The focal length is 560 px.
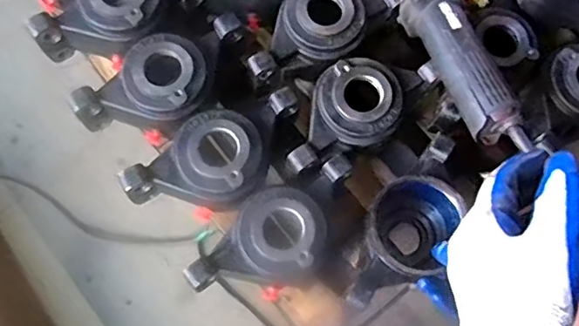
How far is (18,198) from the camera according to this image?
0.83 metres

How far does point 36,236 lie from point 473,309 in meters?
0.67

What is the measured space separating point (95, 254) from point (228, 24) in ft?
1.25

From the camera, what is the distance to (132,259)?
0.80 meters

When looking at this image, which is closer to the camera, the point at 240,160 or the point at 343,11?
the point at 240,160

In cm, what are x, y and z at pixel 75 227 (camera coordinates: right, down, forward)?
(-31.4, 9.4, 81.6)

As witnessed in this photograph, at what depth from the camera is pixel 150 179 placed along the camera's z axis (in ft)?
2.13

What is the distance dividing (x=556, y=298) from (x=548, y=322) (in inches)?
0.54

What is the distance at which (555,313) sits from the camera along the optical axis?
1.007 feet

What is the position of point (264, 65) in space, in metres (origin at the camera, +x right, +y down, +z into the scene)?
(-0.031, -0.119, 0.684)

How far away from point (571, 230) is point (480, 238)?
0.183ft

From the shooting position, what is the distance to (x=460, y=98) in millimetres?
627

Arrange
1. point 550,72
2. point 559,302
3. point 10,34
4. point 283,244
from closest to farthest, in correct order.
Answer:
point 559,302
point 283,244
point 550,72
point 10,34

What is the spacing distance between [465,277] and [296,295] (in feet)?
1.23

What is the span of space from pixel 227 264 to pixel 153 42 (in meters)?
0.28

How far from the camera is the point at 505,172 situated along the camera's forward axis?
14.93 inches

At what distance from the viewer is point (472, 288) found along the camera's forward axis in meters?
0.35

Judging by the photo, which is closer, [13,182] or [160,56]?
[160,56]

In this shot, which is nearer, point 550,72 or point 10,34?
point 550,72

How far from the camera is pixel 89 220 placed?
2.682 ft

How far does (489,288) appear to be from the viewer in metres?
0.34

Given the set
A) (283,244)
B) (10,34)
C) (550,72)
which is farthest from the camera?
(10,34)

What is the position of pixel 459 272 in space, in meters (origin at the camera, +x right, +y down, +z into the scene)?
(0.110, 0.071, 0.361)
